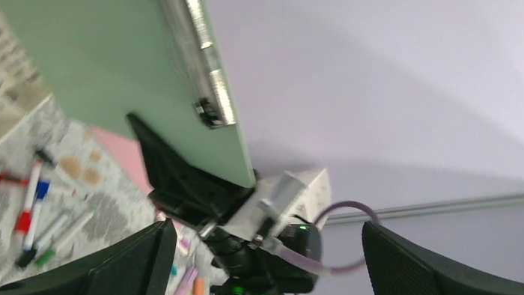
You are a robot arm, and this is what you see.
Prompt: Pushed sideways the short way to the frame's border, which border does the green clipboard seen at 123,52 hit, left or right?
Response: Left

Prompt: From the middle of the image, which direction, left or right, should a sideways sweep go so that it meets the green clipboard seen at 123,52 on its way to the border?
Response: Left

